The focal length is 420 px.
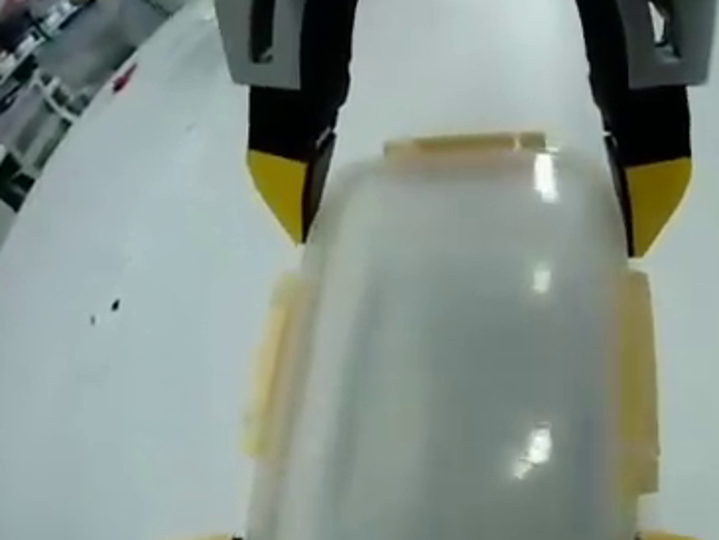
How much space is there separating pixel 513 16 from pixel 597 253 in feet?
1.030

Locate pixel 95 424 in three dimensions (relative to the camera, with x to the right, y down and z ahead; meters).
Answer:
(-0.201, 0.099, 0.249)

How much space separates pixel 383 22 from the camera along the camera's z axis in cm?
39.5

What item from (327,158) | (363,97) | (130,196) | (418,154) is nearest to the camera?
(327,158)

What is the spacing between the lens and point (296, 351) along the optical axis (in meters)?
0.167

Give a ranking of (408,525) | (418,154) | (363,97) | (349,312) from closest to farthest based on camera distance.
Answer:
1. (408,525)
2. (349,312)
3. (418,154)
4. (363,97)

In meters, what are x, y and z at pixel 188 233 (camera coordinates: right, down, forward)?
(-0.133, -0.032, 0.305)

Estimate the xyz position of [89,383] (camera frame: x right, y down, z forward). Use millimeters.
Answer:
(-218, 75, 273)

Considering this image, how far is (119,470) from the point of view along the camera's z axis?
0.221m

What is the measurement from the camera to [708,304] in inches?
5.84

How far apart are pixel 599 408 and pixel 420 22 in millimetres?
394

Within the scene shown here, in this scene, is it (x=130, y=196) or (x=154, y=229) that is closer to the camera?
(x=154, y=229)

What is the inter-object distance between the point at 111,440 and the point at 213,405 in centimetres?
10.1

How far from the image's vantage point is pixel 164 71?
0.602 metres

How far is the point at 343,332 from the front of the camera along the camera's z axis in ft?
0.523

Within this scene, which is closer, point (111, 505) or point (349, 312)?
point (349, 312)

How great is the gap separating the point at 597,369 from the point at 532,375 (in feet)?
0.075

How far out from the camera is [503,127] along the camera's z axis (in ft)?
0.819

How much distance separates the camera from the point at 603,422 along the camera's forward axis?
109 millimetres

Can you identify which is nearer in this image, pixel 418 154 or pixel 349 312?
pixel 349 312

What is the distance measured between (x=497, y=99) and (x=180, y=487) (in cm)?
31.6

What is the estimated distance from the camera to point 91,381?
0.272 meters

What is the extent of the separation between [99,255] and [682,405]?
461 mm
